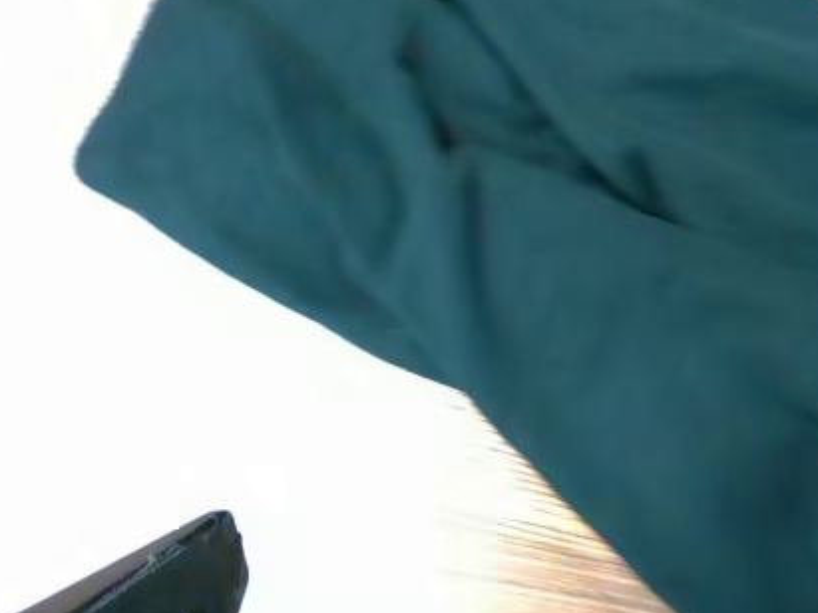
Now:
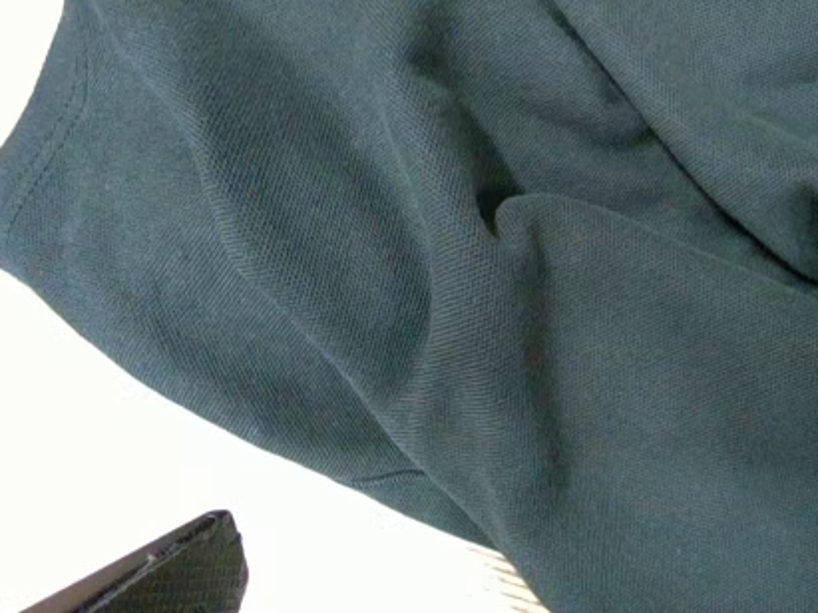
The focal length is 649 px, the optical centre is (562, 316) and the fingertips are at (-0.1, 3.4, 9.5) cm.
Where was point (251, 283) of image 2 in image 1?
[288, 197]
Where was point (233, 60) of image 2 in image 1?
[281, 52]
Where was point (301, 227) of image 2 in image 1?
[325, 160]
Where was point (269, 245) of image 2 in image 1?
[306, 168]
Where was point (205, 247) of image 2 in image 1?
[257, 171]
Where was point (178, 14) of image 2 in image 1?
[240, 24]
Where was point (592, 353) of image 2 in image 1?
[514, 246]
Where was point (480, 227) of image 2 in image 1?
[440, 165]
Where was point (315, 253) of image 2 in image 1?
[334, 176]
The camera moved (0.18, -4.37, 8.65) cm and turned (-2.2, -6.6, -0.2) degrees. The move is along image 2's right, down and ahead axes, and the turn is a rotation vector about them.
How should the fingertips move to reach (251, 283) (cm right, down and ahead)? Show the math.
Match in image 1: (288, 197)
Lens distortion: small
Without the rotation = (288, 197) rotated by (2.2, 6.6, 0.2) degrees = (371, 176)
Disparity in x = 371 - 251 = 120 px
Pixels from centre = 371 - 562 = -191 px
Depth = (focal length * move right - pixels from centre * move ahead) / disparity = (649 * 0.18 - (-191) * 8.65) / 120 = (116.82 - (-1652.15)) / 120 = 1768.97 / 120 = 14.7 cm
Right of the camera = (x - centre x) * depth / focal length = (251 - 562) * 14.7 / 649 = -7.0 cm
Down from the camera = (y - centre y) * depth / focal length = (283 - 316) * 14.7 / 649 = -0.7 cm
From the fingertips = (right, down, depth) - fingertips = (-7.0, -0.7, 14.7) - (-0.1, 3.4, 9.5) = (-6.9, -4.1, 5.2) cm
Between the fingers? no
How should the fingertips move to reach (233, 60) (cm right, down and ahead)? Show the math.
Match in image 1: (281, 52)
Lens distortion: small
Without the rotation = (281, 52) rotated by (2.2, 6.6, 0.2) degrees = (363, 33)
Disparity in x = 363 - 233 = 130 px
Pixels from centre = 363 - 562 = -199 px
Depth = (focal length * move right - pixels from centre * move ahead) / disparity = (649 * 0.18 - (-199) * 8.65) / 130 = (116.82 - (-1721.35)) / 130 = 1838.17 / 130 = 14.1 cm
Right of the camera = (x - centre x) * depth / focal length = (233 - 562) * 14.1 / 649 = -7.1 cm
Down from the camera = (y - centre y) * depth / focal length = (60 - 316) * 14.1 / 649 = -5.6 cm
From the fingertips = (right, down, depth) - fingertips = (-7.1, -5.6, 14.1) - (-0.1, 3.4, 9.5) = (-7.0, -9.0, 4.6) cm
Between the fingers? no
